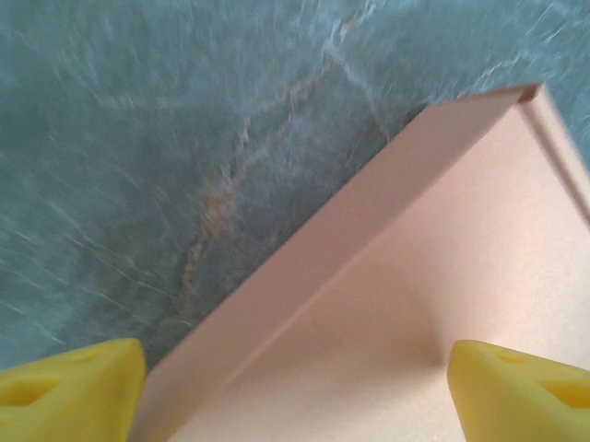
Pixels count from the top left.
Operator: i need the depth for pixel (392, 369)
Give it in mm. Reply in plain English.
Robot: Pixel (392, 369) lies at roughly 92 millimeters from the camera.
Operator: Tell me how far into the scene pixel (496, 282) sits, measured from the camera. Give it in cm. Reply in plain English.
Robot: From the lens, pixel (496, 282) is about 9.6 centimeters away.
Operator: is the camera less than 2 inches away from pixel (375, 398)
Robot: No
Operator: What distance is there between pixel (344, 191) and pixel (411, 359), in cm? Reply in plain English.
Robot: In the real scene, pixel (344, 191) and pixel (411, 359) are separated by 5.5 centimeters, point to point.
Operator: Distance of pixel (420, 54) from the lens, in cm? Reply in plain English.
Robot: The range from the camera to pixel (420, 54) is 12.2 centimeters.
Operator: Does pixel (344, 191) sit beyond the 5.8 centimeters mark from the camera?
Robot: Yes
